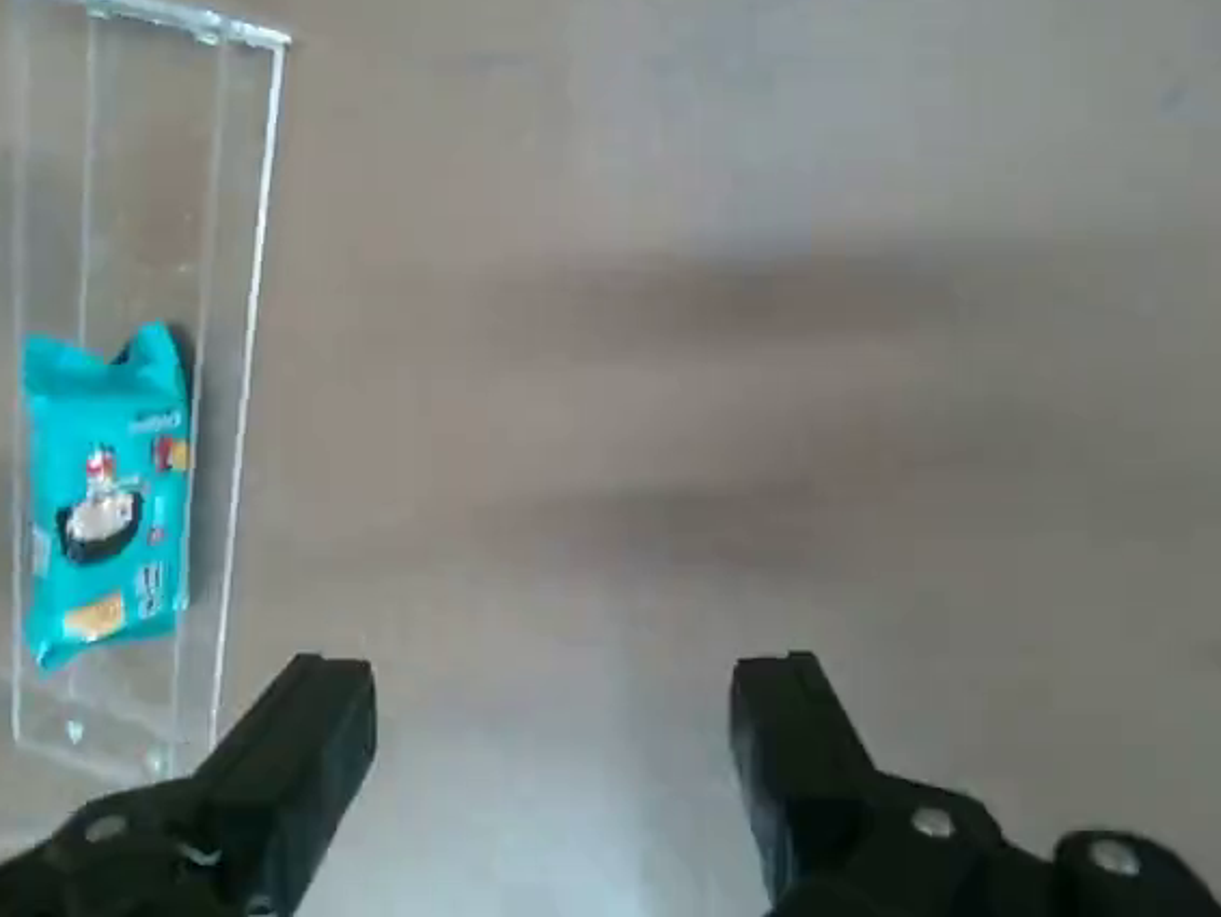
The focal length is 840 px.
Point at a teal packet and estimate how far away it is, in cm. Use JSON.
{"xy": [108, 421], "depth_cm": 29.1}
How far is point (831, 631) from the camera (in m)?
0.302
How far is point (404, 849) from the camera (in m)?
0.368
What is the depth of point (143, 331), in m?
0.307
